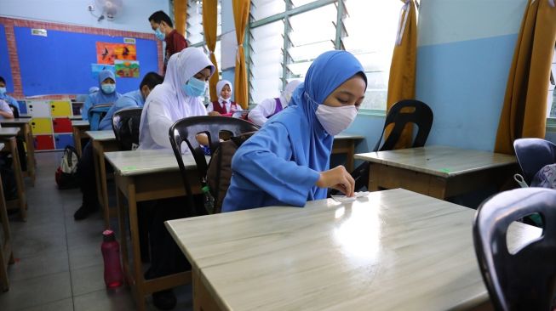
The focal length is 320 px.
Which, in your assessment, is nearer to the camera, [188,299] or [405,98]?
[188,299]

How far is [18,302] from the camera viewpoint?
165cm

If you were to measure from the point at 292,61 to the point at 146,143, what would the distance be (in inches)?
101

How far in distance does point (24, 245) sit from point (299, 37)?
11.4 ft

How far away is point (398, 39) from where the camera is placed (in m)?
2.60

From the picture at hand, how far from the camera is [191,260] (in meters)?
0.61

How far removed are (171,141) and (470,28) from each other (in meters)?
2.19

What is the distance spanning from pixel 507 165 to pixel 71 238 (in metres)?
2.95

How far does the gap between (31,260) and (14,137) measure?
3.84ft

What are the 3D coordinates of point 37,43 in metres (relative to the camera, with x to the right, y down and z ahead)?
(-4.63, -2.16, 6.26)

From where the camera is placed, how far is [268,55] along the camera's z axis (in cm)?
478

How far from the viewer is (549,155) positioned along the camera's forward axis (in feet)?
5.01

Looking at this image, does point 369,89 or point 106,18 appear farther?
point 106,18

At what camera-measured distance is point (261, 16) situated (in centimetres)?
477

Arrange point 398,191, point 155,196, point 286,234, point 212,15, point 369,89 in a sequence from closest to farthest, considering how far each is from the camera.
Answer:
1. point 286,234
2. point 398,191
3. point 155,196
4. point 369,89
5. point 212,15

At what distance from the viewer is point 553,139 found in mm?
1970

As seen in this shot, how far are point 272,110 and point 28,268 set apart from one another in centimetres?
238

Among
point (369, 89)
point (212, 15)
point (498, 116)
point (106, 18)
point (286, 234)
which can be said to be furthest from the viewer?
point (106, 18)

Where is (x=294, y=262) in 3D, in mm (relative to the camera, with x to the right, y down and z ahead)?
(30, 200, 602)

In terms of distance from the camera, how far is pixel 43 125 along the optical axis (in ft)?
20.3

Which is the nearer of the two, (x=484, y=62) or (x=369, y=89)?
(x=484, y=62)

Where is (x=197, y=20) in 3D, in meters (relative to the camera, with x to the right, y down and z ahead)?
(-1.75, -2.94, 7.09)

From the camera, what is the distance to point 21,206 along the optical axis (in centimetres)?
269
